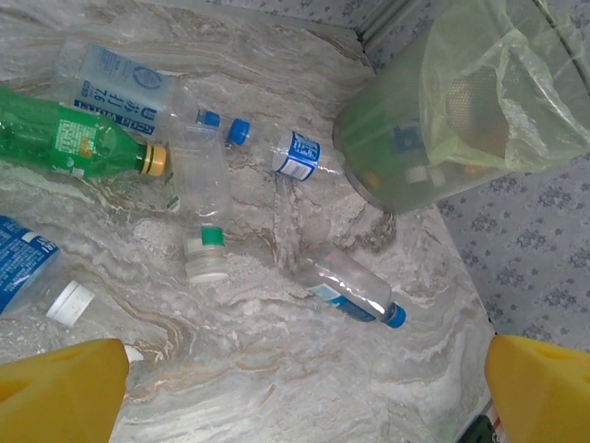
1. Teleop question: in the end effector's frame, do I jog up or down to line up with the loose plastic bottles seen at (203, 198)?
down
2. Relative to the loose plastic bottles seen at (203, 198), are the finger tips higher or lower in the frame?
lower
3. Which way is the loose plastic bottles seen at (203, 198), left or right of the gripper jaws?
left
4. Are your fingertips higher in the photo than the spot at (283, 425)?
yes
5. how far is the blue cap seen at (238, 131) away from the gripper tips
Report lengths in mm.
382
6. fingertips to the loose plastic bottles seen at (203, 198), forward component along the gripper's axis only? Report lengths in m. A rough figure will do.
0.26
